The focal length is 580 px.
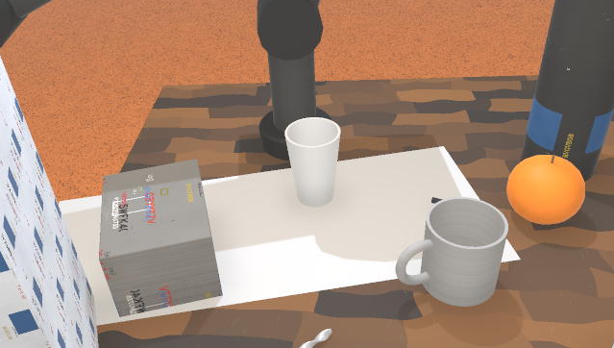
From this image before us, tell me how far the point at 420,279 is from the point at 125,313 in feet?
1.00

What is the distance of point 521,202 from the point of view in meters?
0.65

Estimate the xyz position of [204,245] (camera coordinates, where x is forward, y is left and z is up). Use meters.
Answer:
(0.561, 0.101, -0.070)

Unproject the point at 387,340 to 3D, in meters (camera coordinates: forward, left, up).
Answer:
(0.557, -0.077, -0.160)

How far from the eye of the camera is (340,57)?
2563mm

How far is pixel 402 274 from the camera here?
57.0 cm

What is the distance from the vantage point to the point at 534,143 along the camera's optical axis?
0.73 meters

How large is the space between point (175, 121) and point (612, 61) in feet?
1.96

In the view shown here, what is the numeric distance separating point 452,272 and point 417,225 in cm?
12.7

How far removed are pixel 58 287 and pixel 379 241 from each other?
1.173 feet

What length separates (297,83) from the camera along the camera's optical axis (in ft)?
2.46

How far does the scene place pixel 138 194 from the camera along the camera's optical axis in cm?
61.4

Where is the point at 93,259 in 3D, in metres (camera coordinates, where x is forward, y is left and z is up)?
(0.660, 0.250, -0.100)

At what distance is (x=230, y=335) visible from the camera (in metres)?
0.57

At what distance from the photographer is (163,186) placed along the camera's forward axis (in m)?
0.62

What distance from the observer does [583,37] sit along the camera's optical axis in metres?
0.63
